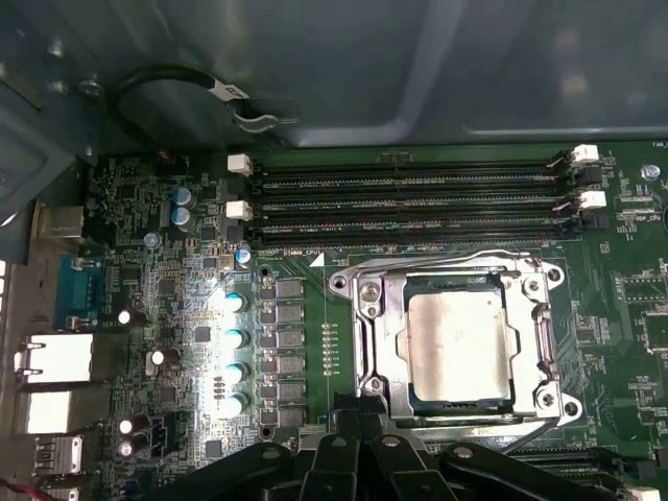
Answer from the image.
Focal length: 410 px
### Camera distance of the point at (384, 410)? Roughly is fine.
approx. 155 mm

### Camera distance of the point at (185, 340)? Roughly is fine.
approx. 177 mm

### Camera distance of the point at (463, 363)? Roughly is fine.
approx. 169 mm

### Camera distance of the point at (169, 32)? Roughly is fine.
approx. 125 mm

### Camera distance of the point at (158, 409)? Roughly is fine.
approx. 172 mm

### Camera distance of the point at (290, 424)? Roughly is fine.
approx. 168 mm

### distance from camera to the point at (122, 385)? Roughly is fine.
approx. 173 mm

